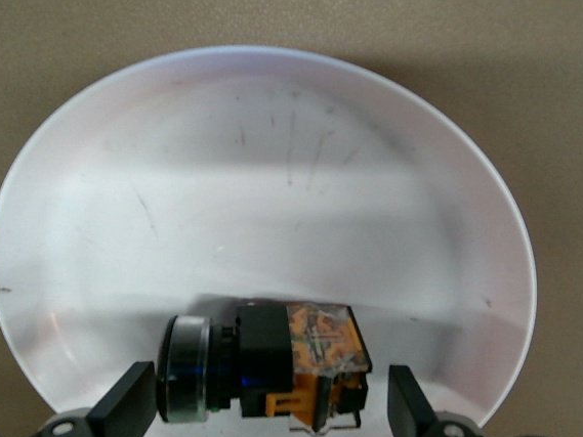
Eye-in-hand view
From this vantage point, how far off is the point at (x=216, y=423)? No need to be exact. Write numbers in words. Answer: Seventeen centimetres.
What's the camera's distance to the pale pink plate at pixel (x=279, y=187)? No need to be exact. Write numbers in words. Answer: Thirteen centimetres.
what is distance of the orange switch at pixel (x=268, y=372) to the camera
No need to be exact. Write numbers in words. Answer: Twelve centimetres.
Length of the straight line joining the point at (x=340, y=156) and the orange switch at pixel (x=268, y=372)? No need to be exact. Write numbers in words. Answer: Seven centimetres.
